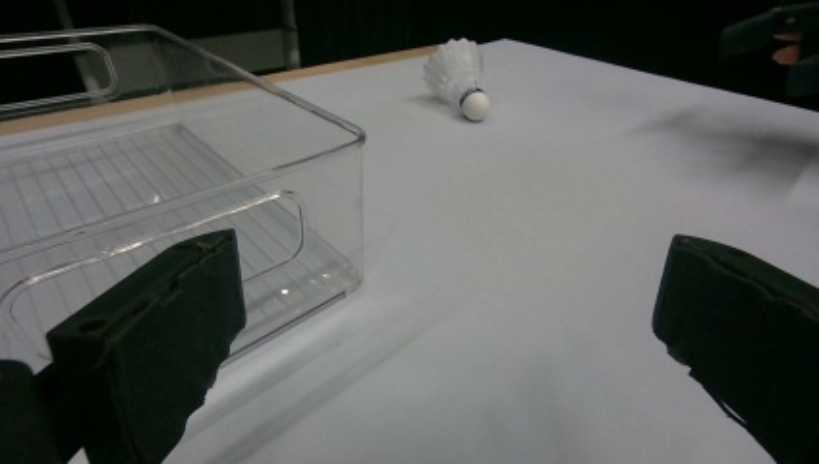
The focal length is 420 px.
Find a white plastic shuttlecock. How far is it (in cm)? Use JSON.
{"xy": [452, 68], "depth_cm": 39.7}
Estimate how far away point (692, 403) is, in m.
0.167
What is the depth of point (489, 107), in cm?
38.6
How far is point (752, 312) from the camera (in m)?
0.065
